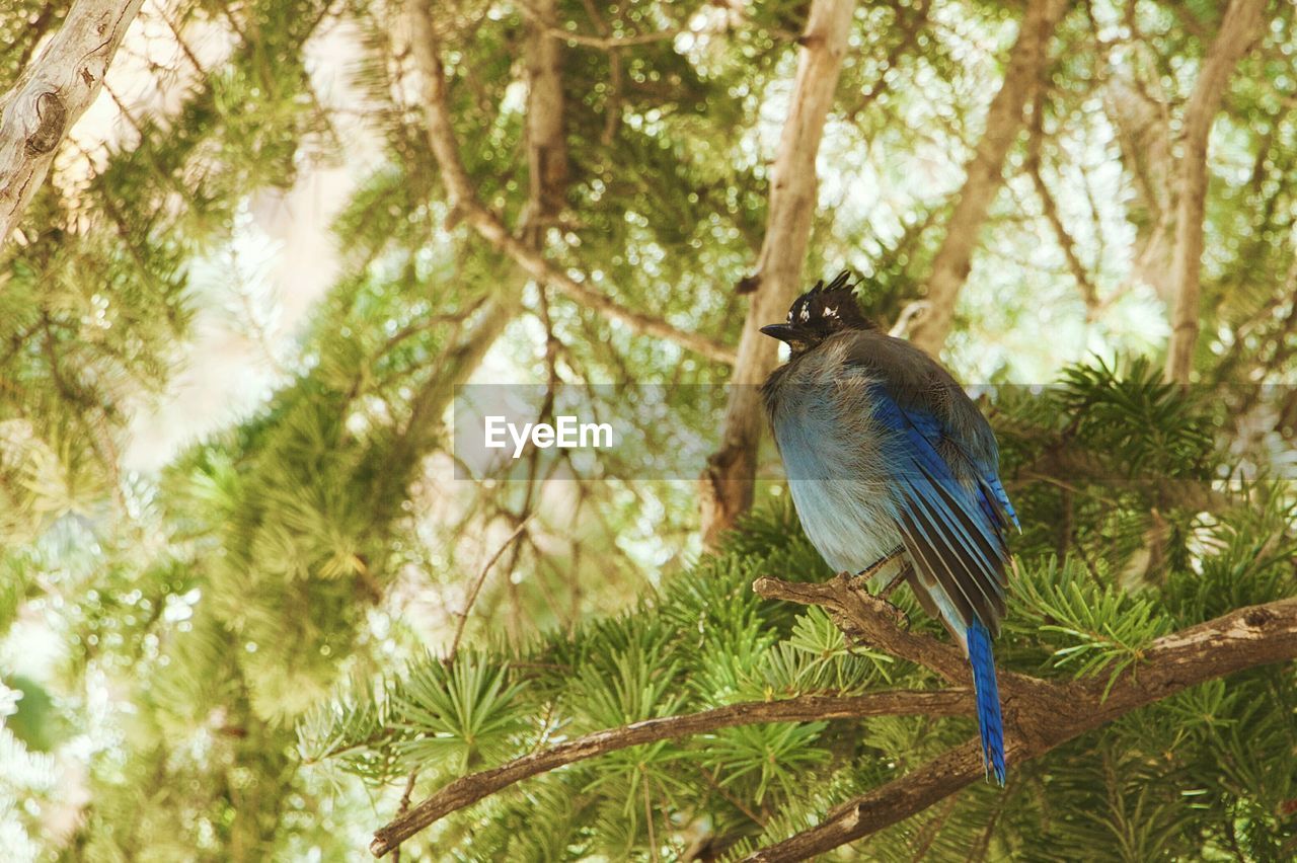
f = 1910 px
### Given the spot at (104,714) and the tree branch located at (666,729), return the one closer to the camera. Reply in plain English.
The closer one is the tree branch located at (666,729).

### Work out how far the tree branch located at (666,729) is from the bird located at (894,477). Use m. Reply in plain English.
Looks like 0.20 m.

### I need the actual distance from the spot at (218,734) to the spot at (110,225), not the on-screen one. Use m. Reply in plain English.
Around 0.37 m, point to point.

